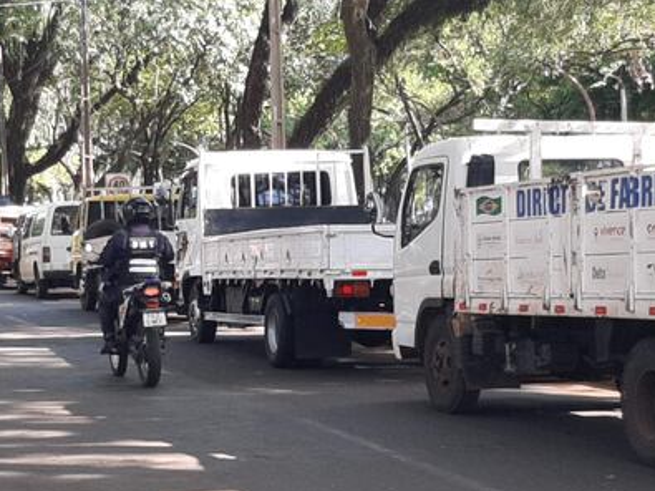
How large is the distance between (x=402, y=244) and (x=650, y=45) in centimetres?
2537

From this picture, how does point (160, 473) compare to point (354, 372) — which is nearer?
point (160, 473)

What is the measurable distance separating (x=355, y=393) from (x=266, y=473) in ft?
16.1

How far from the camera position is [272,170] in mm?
20904

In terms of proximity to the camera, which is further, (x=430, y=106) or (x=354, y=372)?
(x=430, y=106)

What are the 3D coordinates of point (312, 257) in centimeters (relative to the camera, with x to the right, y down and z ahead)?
(-16, 13, 1628)

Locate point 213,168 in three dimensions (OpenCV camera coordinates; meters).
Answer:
(-1.55, -1.05, 20.77)

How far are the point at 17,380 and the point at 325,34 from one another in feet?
79.0

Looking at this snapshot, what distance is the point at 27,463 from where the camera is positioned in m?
10.5

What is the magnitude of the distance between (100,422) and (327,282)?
4.08 meters

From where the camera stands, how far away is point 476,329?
12210mm

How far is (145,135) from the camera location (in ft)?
178

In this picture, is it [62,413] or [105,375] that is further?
[105,375]

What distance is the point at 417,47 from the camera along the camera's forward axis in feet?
139

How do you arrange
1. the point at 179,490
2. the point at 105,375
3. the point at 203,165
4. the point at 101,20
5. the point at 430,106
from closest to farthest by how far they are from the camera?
the point at 179,490, the point at 105,375, the point at 203,165, the point at 101,20, the point at 430,106

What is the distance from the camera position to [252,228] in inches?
811

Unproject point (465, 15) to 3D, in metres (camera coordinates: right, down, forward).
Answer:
(2.45, -4.09, 27.24)

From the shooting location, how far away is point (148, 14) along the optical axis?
39.4 m

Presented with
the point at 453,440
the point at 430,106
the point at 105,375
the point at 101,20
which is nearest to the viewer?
the point at 453,440

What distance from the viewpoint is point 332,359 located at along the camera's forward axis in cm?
1835

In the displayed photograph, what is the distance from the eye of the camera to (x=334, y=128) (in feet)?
180

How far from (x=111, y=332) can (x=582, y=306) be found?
6.56 meters

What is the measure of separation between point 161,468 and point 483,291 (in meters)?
3.17
